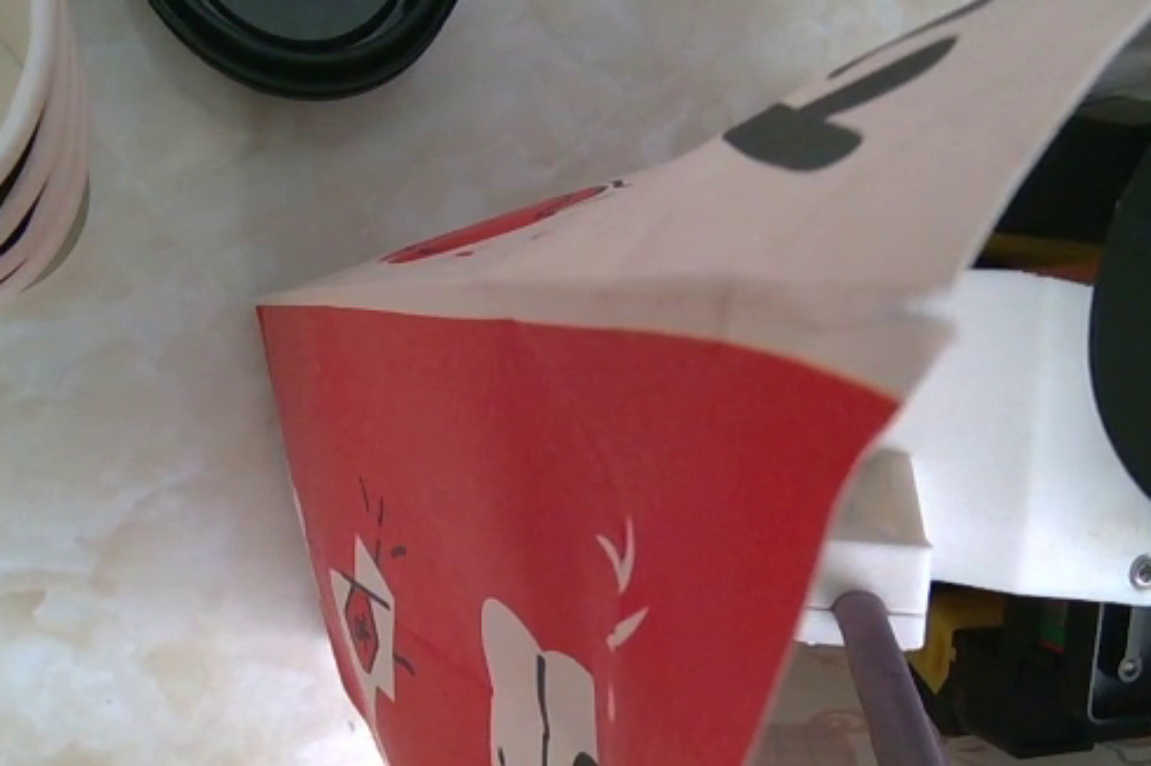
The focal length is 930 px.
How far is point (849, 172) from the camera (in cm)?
6.5
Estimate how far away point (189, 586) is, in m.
0.28
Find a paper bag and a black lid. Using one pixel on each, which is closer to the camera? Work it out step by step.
Paper bag: pixel (579, 419), depth ≈ 7.9 cm
Black lid: pixel (297, 19), depth ≈ 25.1 cm
Depths: 7.9 < 25.1
Closer: paper bag
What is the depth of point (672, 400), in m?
0.06
